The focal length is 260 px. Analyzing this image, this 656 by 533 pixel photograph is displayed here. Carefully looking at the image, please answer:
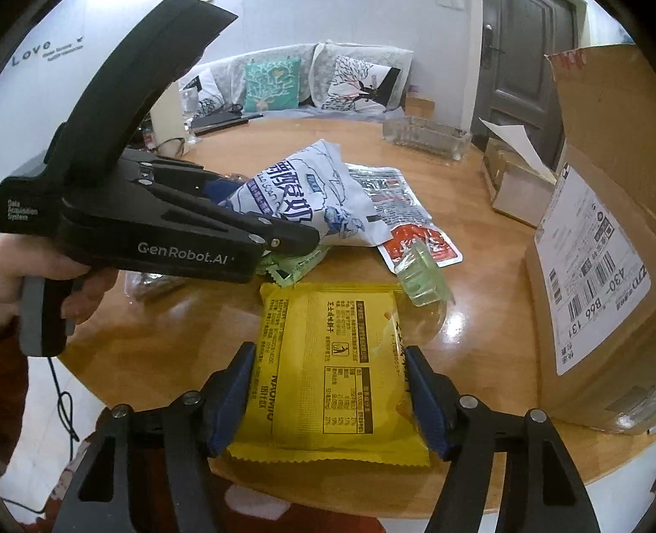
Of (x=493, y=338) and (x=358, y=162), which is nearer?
(x=493, y=338)

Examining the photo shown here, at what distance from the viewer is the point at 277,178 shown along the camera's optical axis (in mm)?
149

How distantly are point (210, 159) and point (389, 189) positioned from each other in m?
0.30

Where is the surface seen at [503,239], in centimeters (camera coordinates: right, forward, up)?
(16.6, 20.5, 2.8)

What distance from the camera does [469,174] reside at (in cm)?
33.3

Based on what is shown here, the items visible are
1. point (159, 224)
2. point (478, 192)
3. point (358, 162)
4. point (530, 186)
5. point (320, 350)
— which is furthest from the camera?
point (358, 162)

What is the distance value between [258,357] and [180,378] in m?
0.05

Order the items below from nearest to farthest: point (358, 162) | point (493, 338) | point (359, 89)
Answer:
1. point (493, 338)
2. point (358, 162)
3. point (359, 89)

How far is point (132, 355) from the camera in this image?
11.5cm

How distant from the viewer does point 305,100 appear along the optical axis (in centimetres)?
140.1

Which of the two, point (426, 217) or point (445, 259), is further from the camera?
point (426, 217)

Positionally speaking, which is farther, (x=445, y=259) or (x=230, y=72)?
(x=230, y=72)

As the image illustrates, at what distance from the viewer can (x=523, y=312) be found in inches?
5.55

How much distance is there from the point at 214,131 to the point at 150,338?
1.999 ft

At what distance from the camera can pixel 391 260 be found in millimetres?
171

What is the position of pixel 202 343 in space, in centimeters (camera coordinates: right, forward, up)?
(-6.8, 12.5, -4.1)

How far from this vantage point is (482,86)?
4.192ft

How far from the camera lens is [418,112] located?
85.9 cm

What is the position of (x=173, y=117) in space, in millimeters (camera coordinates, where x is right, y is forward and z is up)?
(-281, 355, 279)

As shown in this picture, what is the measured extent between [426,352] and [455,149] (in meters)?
0.37

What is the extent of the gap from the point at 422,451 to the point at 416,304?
8.1 centimetres

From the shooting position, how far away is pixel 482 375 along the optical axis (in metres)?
0.11

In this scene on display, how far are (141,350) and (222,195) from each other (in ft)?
0.36
